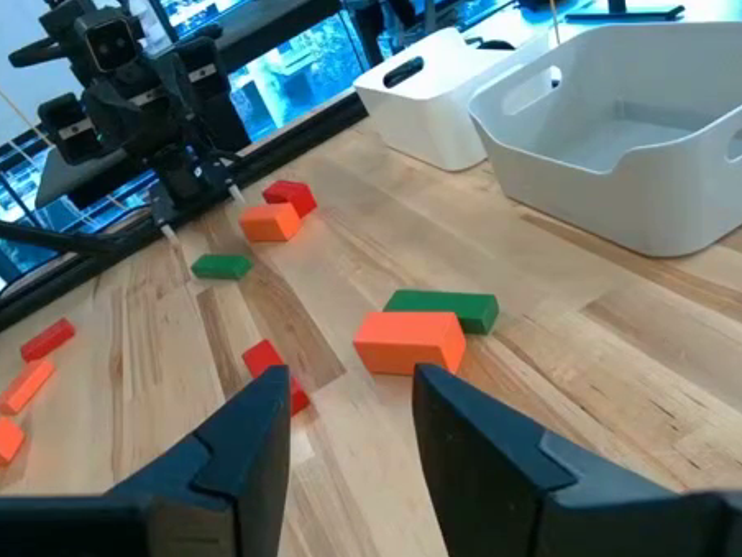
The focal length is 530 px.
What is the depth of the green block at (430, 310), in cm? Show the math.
Physical size ≈ 7.8 cm
Endpoints: (384, 308), (497, 315)
Size in the image = √((497 − 384)² + (315 − 308)²) = 113 px
Distance = focal length × physical size / size in the image = 530 × 7.8 / 113 = 36.6 cm
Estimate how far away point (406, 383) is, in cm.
33.7
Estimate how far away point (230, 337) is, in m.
0.467
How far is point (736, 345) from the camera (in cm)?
25.9
